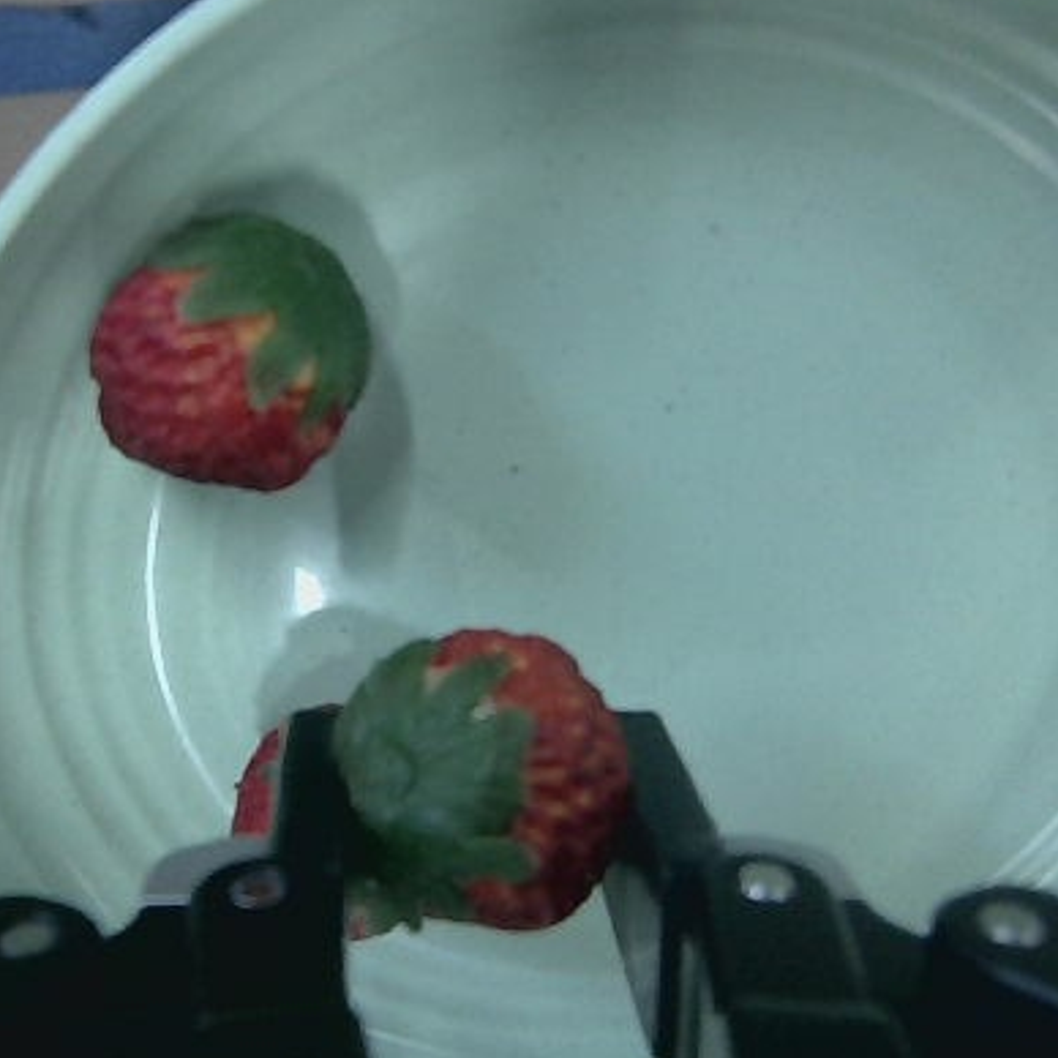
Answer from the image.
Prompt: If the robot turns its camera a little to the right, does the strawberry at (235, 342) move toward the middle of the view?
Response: No.

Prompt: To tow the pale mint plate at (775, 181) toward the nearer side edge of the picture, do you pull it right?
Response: Yes.

